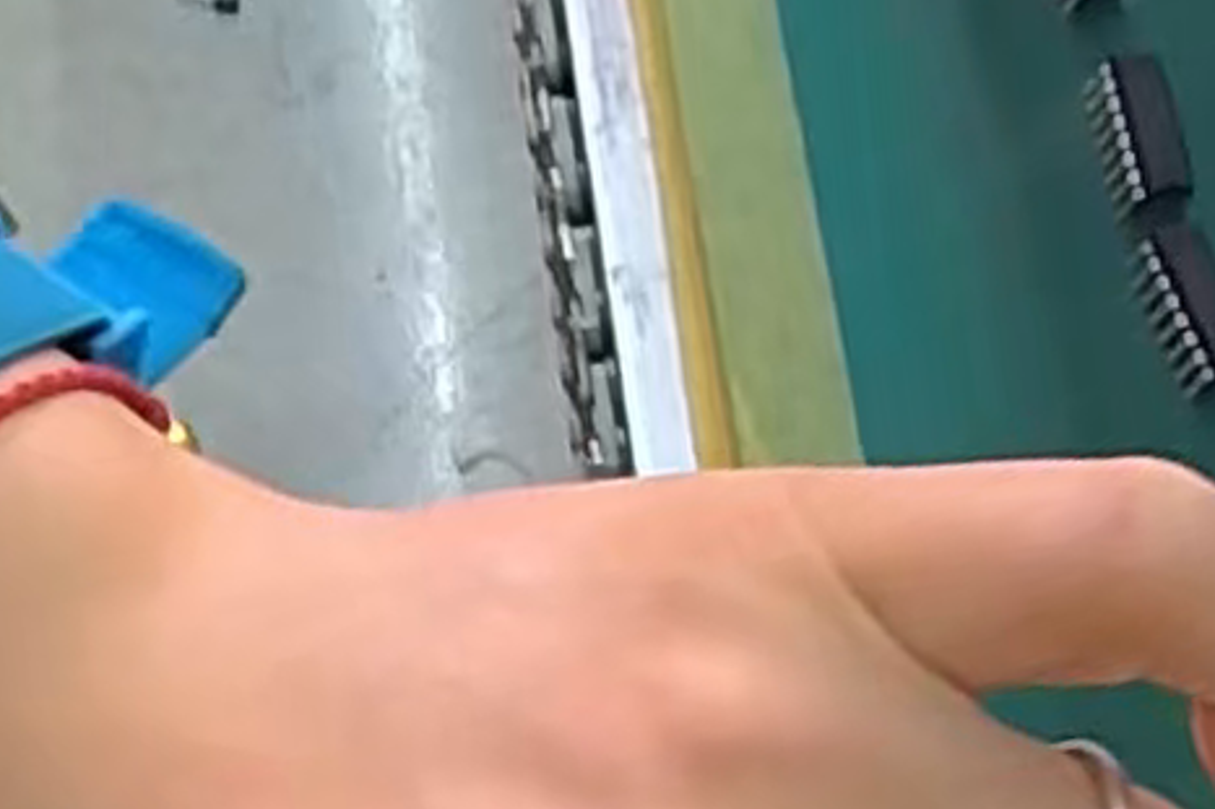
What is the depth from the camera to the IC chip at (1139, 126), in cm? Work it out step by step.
Edges: (1114, 54), (1154, 212)
Real span parallel to the image plane ≈ 2.0 cm
Span in pixels = √((1154 − 1114)² + (212 − 54)²) = 163 px
Focal length ≈ 1890 px
Depth = focal length × real span ÷ span in pixels = 1890 × 2.0 ÷ 163 = 23.2 cm
